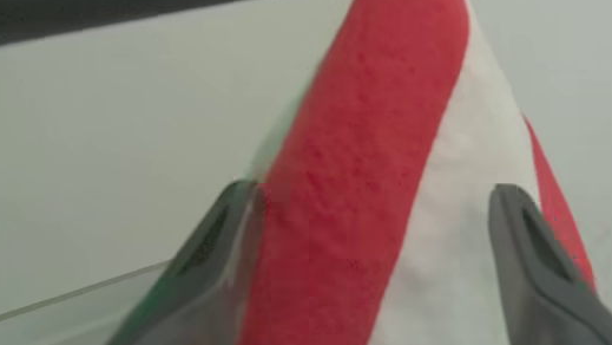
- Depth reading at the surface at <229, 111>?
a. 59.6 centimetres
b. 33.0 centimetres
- a.
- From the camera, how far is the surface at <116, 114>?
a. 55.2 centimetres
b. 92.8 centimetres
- a.
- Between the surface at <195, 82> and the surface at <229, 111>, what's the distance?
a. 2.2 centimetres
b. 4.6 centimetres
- b.
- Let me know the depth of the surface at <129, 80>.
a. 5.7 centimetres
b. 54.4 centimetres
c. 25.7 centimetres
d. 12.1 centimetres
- b.
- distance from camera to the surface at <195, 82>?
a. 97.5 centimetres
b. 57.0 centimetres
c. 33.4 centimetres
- b.
